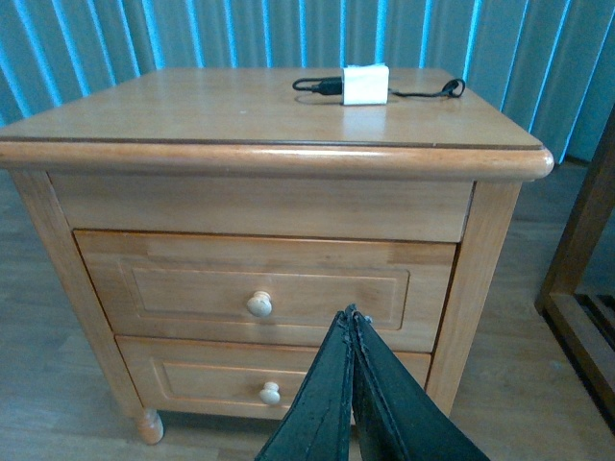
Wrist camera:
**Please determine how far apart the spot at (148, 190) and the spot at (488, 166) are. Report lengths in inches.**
11.2in

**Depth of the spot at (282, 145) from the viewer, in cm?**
30.2cm

